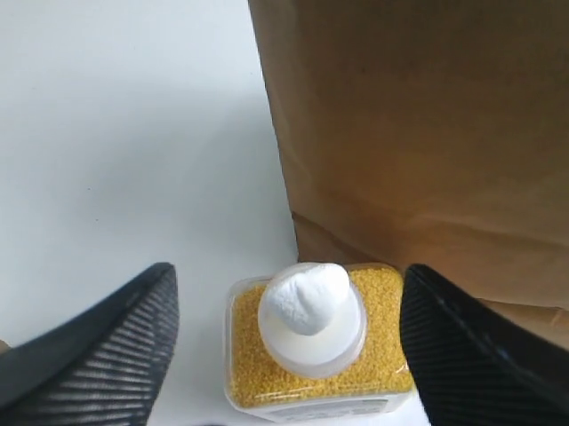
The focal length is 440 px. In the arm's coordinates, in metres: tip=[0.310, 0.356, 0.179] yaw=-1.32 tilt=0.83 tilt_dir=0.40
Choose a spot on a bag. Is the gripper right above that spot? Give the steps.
Bag: pixel (420, 111)
Spot straight below the gripper: (302, 338)
Offset right in the picture ≈ 0.043 m
Offset up in the picture ≈ 0.065 m
Picture right, in the arm's axes = (cos(yaw), sin(yaw)) = (cos(-1.32), sin(-1.32)) = (0.248, -0.969)
Picture up, in the arm's axes = (-sin(yaw), cos(yaw)) = (0.969, 0.248)
Move = offset right × picture right + offset up × picture up = 0.043 × (0.248, -0.969) + 0.065 × (0.969, 0.248) = (0.074, -0.026) m
Target = tip + move = (0.310, 0.356) + (0.074, -0.026) = (0.384, 0.330) m
Length of the move = √(0.074² + (-0.026)²) = 0.078 m
Lined up (within 0.02 m)? 0.078 ≥ 0.02, so no
